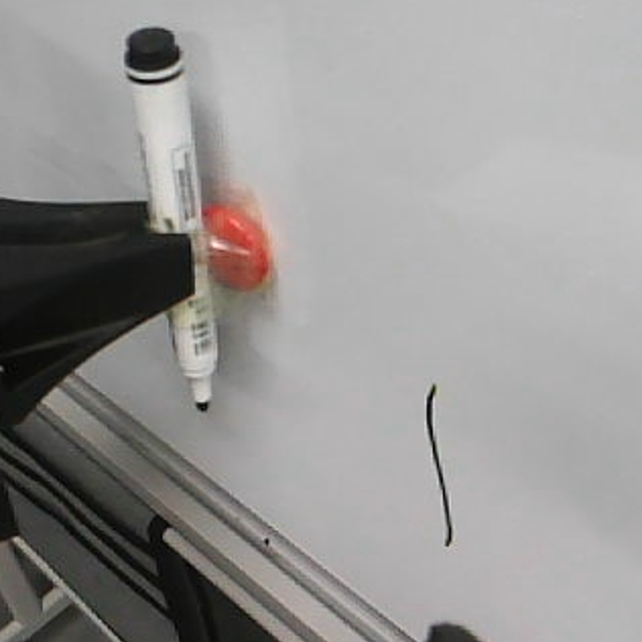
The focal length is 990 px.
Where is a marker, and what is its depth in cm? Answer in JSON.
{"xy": [155, 66], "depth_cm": 24.9}
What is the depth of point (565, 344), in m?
0.232
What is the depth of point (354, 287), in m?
0.281
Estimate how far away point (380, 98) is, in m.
0.230
